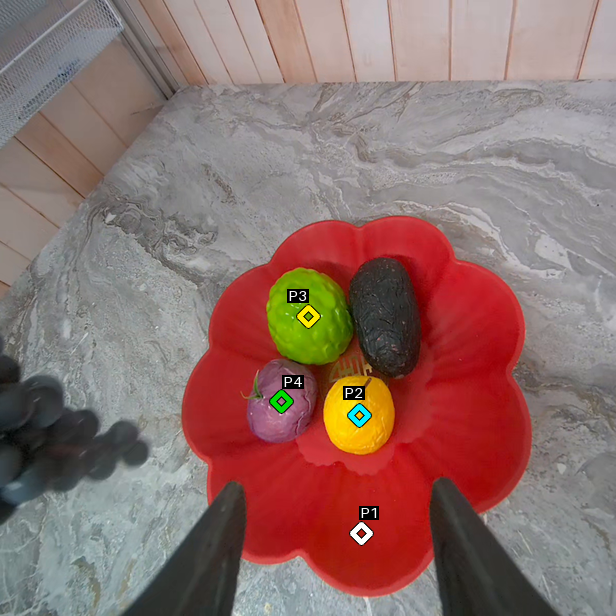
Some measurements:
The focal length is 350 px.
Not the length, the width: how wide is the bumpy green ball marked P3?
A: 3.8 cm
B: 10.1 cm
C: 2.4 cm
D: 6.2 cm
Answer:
D
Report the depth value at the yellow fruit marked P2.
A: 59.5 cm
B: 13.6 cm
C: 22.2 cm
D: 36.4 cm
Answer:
C
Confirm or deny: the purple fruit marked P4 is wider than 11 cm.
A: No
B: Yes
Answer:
A
